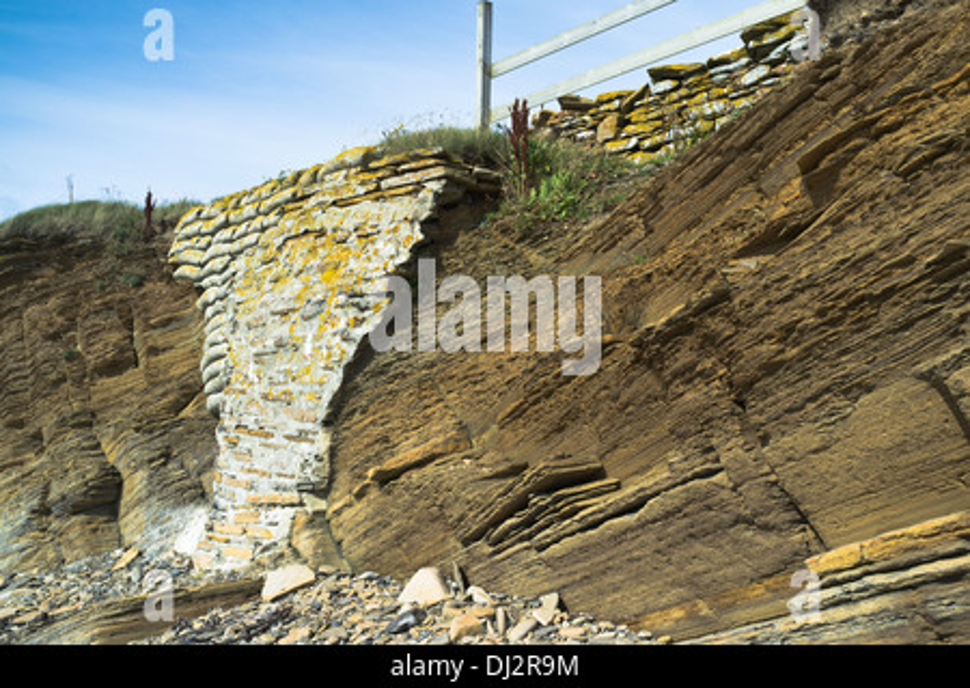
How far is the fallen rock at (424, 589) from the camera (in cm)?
568.4
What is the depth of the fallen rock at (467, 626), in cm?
495.3
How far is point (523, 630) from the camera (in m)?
4.859
